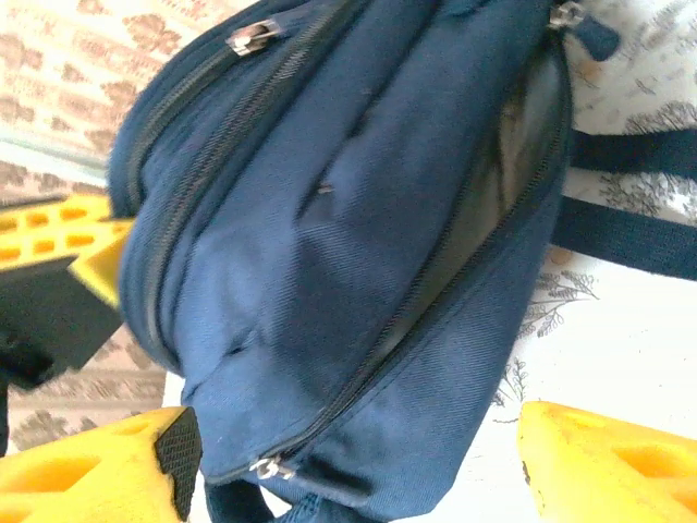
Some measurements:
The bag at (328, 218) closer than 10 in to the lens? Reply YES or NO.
YES

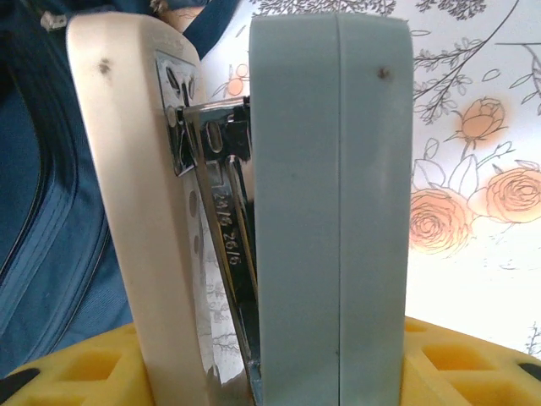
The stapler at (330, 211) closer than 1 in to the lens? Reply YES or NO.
NO

